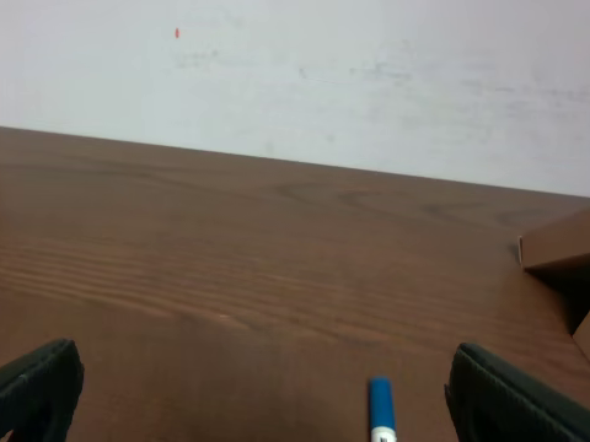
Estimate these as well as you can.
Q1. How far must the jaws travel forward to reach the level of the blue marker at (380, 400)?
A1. 11.6 cm

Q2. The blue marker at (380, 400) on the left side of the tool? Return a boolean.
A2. false

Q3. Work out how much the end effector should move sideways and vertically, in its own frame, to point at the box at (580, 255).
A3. right 27.8 cm / down 10.6 cm

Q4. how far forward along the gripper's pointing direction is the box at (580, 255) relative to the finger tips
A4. 22.7 cm

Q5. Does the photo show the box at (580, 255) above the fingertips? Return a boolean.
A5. true

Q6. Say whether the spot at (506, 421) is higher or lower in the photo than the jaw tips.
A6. lower

